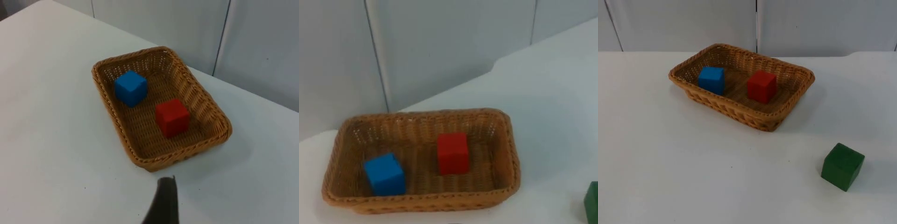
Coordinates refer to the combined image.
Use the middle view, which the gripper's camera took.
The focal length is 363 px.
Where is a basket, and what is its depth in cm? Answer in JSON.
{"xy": [420, 203], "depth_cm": 51.5}
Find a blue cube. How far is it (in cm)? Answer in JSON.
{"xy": [385, 173], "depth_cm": 55.1}
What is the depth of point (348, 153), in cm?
60.5
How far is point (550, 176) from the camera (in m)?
0.622
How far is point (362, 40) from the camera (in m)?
0.642
